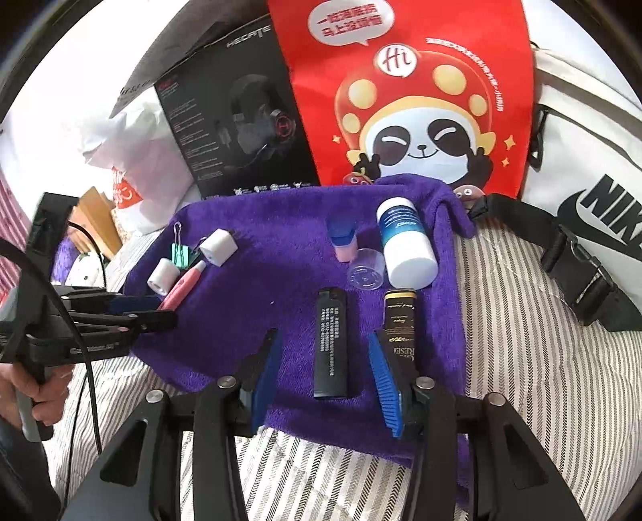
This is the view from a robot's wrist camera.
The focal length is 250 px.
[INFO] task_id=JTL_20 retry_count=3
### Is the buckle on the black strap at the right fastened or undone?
It's fastened.

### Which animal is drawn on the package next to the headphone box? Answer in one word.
Panda

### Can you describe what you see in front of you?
A purple cloth lies on a striped fabric surface with several small items on it, including a white bottle, a pink pen-like tool and a couple of dark slim containers. Behind it are a red package with a cartoon panda, a black headphone box and some bags. A person's hand is holding a black device at the left.

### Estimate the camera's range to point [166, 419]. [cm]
5.5 cm

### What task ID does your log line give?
The task ID in the log line is JTL_20.

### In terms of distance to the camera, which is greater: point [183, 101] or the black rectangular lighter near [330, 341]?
Point [183, 101]

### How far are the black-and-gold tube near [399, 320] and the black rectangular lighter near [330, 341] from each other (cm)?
4.5 cm

